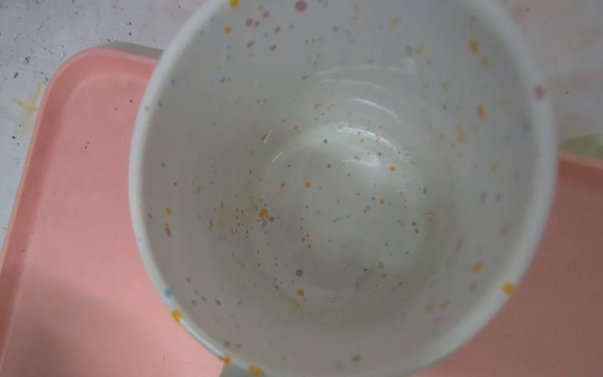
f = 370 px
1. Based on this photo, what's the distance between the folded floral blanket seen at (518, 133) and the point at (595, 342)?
This photo doesn't show any folded floral blanket.
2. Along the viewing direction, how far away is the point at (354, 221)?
About 6.3 in.
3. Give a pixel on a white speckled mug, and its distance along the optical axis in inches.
(336, 166), 6.3 in
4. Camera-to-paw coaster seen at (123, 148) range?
This photo doesn't show any paw coaster.
